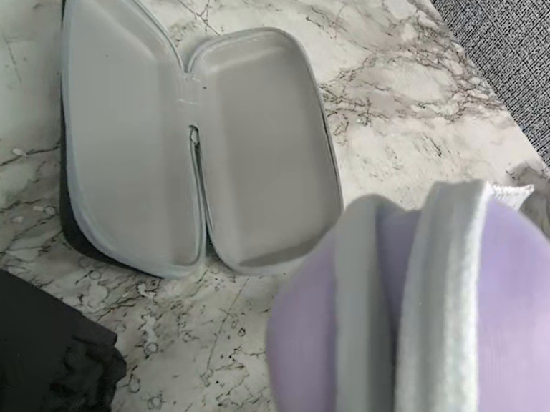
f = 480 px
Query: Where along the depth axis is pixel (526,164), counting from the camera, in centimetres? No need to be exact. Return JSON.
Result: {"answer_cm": 54}
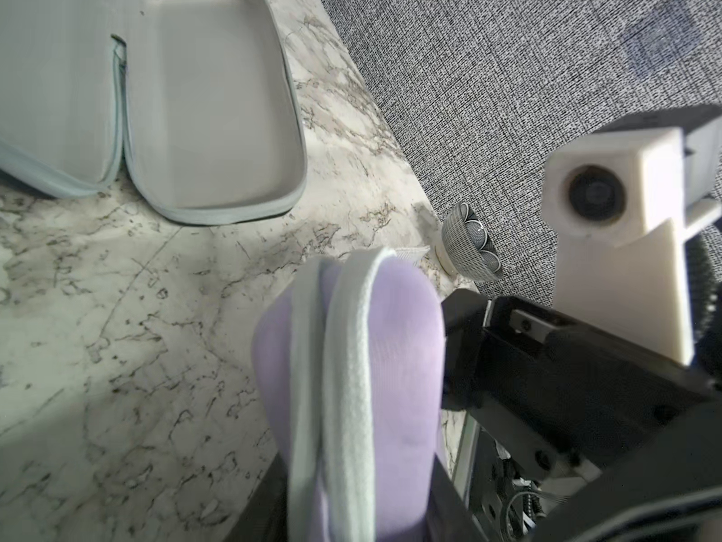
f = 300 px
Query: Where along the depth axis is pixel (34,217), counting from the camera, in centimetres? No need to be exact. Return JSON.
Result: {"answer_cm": 11}
